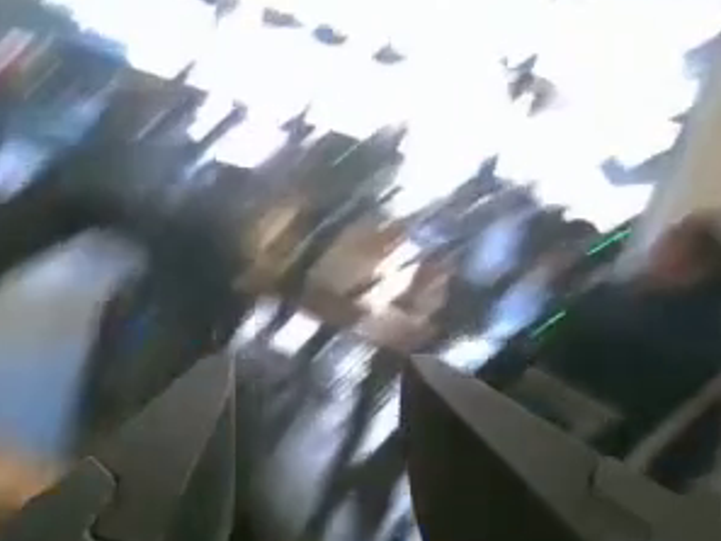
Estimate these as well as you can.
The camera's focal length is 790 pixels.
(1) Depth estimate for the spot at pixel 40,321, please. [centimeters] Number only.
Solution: 320.2
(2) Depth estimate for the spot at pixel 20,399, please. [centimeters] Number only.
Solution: 256.3
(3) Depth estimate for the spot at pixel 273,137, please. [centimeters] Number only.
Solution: 404.4
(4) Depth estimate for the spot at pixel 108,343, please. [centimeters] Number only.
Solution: 255.3
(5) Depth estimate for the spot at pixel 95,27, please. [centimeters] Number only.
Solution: 400.7
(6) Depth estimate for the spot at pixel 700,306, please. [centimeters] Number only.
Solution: 213.7
